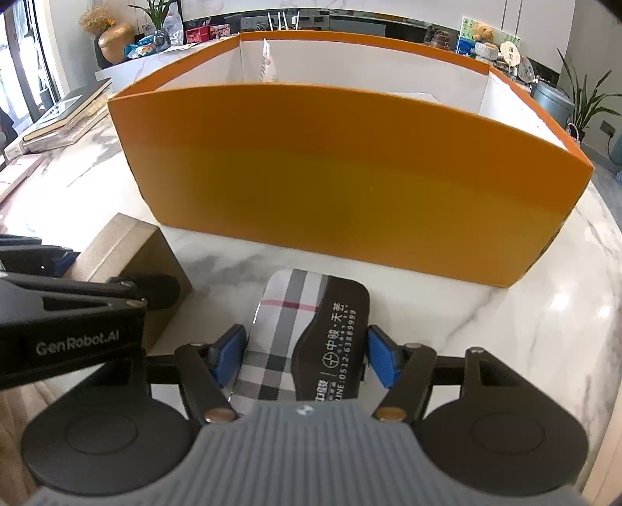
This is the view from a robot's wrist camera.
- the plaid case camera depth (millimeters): 128
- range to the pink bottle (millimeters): pink bottle not visible
